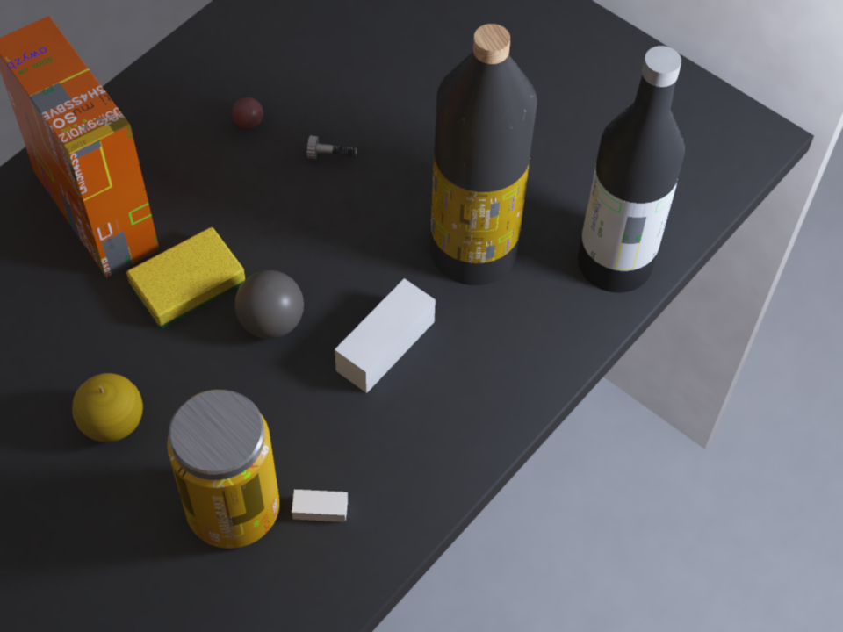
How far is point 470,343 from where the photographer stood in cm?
142.0

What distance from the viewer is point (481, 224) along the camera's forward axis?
136.6 cm

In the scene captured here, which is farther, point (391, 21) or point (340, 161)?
point (391, 21)

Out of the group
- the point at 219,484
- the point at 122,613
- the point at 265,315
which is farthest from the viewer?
the point at 265,315

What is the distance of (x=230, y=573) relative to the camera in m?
1.291

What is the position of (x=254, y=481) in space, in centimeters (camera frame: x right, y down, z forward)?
(-13.8, 13.7, 120.9)

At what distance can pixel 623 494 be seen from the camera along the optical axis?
2.203 m

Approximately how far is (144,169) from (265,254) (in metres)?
0.169

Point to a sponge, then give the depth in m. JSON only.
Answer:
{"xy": [186, 277], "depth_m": 1.423}

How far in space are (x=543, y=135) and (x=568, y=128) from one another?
2.9 cm

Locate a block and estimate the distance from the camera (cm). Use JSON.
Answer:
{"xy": [385, 335], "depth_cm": 137.6}

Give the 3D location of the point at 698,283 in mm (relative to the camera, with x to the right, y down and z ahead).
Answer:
(371, -43, 1960)

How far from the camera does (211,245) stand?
4.735 feet

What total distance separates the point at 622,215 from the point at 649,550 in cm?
93.4

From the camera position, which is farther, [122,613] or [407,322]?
[407,322]

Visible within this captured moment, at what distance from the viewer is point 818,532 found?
217.7 centimetres

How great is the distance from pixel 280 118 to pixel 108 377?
1.242 feet

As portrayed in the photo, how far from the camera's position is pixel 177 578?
1.288m

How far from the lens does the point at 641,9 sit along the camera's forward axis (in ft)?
5.479
